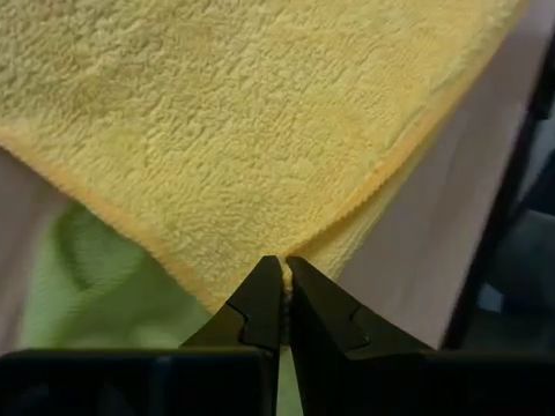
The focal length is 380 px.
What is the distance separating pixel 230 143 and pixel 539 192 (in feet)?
0.824

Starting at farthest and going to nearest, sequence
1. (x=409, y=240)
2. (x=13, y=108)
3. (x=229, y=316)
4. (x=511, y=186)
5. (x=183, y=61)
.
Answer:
(x=511, y=186) > (x=409, y=240) > (x=183, y=61) > (x=13, y=108) > (x=229, y=316)

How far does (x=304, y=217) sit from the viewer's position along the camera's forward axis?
0.160m

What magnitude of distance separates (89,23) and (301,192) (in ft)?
0.324

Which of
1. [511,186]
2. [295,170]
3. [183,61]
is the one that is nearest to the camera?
[183,61]

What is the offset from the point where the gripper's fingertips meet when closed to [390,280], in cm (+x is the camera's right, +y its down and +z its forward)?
(6.3, 2.3, 11.4)

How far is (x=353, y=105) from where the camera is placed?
16.5 centimetres

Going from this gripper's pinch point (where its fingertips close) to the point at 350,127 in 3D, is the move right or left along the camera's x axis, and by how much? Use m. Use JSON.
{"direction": "right", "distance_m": 0.028}

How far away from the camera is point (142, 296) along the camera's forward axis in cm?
13.9

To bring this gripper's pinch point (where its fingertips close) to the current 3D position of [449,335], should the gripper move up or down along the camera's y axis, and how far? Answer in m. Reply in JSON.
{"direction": "down", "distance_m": 0.067}

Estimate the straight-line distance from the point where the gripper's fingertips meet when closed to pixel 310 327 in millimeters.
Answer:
36

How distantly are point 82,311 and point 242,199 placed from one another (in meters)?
0.072

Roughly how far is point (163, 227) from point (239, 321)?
0.080 m

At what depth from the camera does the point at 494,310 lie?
0.283 metres

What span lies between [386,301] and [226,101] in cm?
15.0

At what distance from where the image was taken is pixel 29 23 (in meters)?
0.112

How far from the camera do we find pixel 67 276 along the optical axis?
125 mm

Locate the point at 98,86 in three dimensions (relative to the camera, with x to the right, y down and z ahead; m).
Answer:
(-0.061, -0.042, 0.124)

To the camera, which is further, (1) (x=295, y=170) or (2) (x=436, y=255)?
(2) (x=436, y=255)

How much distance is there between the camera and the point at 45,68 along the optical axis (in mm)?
116

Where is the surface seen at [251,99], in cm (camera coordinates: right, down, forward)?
(-1.1, -4.4, 15.1)

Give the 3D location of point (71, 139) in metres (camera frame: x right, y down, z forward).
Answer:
(-0.070, -0.023, 0.123)

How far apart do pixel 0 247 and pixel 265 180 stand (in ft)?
0.319

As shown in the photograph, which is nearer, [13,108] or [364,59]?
[13,108]

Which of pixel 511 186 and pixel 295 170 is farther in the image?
pixel 511 186

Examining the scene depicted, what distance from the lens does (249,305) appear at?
73 millimetres

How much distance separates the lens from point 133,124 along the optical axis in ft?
0.434
